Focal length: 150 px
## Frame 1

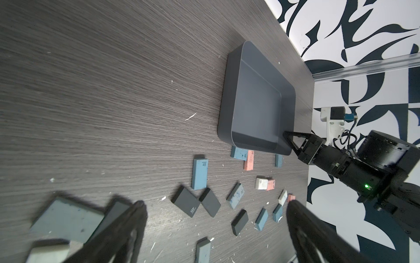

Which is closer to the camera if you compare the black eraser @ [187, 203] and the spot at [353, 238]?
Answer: the black eraser @ [187, 203]
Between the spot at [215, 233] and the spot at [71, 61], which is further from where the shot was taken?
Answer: the spot at [215, 233]
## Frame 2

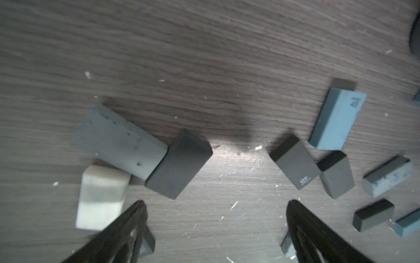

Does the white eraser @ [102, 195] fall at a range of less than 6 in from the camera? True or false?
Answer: true
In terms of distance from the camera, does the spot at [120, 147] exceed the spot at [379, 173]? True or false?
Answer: false
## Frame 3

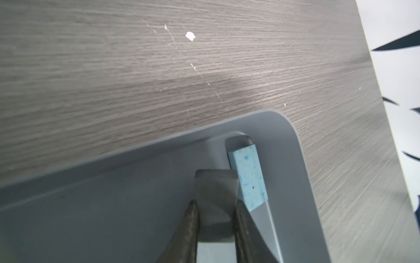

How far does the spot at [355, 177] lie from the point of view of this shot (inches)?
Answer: 8.5 in
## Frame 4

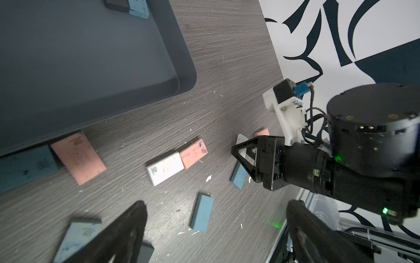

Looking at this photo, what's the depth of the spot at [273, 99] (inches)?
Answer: 8.4 in
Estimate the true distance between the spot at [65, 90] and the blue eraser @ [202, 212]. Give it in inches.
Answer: 8.5 in
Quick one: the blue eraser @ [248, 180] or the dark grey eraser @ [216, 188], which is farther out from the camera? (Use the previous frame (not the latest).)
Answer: the blue eraser
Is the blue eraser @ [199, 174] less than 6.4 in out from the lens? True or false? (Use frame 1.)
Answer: false
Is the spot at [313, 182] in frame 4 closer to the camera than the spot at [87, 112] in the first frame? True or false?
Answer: false
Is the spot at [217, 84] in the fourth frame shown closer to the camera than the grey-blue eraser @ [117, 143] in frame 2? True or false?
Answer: false
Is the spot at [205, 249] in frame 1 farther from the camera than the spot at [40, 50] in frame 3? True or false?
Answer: true
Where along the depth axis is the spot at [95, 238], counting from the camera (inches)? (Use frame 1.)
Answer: 2.5 in
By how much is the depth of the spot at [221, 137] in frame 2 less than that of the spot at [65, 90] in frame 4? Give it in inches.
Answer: 1.7 in
